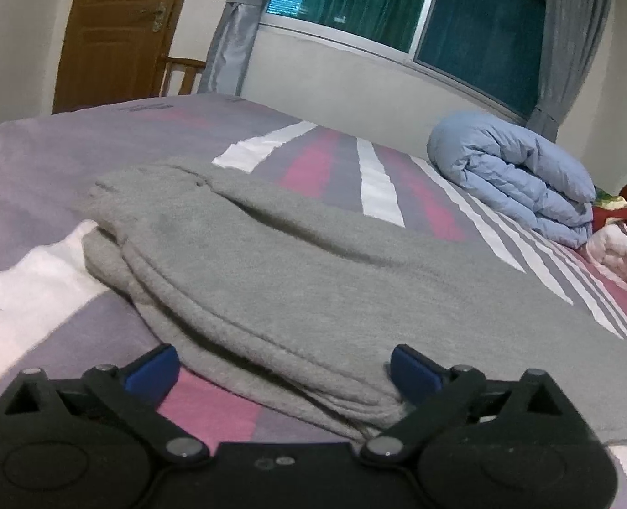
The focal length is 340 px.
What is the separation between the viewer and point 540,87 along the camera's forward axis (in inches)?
54.69

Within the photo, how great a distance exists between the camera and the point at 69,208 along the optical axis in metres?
0.202

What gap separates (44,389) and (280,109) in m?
1.709

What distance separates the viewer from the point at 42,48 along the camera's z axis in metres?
1.234

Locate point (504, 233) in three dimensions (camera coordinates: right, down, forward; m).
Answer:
(0.355, -0.043, 0.559)

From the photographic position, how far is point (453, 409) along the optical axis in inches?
2.88

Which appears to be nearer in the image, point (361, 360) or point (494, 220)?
point (361, 360)

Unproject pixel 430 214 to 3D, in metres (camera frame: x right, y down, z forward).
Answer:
(0.170, -0.059, 0.470)

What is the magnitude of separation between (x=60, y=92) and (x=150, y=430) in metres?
2.294

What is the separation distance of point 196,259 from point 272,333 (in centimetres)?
5.1

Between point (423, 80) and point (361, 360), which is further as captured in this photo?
point (423, 80)

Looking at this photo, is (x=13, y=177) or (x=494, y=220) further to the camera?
(x=494, y=220)

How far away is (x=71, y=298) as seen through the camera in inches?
5.40

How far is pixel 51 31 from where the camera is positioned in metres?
1.230

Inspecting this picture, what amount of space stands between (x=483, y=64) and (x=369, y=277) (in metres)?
1.881

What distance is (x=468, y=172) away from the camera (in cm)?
82.6

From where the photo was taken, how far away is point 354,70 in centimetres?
150.5

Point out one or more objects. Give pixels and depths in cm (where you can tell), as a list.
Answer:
- window [431, 23]
- rolled pale blue quilt [518, 174]: 80.9 cm
- grey pants [294, 288]
